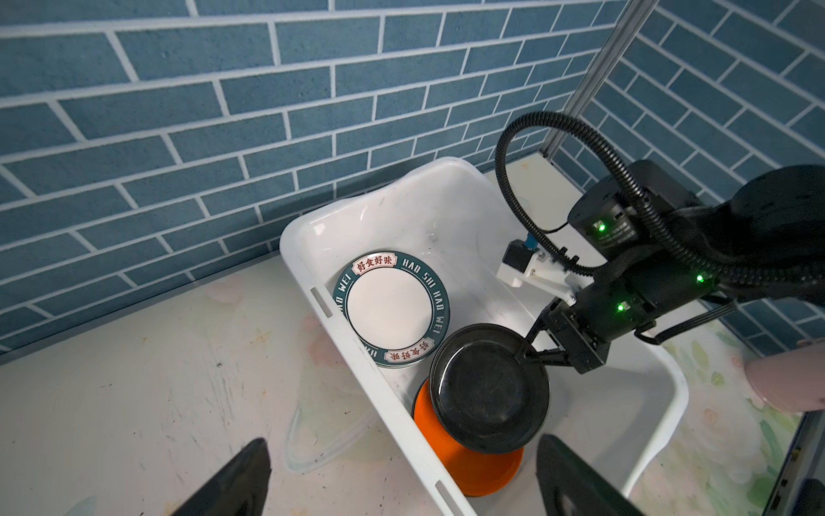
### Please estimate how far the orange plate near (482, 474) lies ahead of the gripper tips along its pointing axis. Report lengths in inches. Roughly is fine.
approximately 6 in

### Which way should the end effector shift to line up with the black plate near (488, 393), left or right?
right

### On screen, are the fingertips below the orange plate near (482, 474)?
no

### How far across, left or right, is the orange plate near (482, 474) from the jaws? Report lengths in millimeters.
107 mm to the right

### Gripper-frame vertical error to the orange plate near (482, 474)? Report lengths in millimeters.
281 mm down

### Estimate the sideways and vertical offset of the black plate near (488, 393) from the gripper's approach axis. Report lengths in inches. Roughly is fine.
5 in to the right / 8 in down

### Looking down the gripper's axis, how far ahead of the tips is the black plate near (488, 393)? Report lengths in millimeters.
approximately 211 mm

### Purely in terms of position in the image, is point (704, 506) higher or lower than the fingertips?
lower

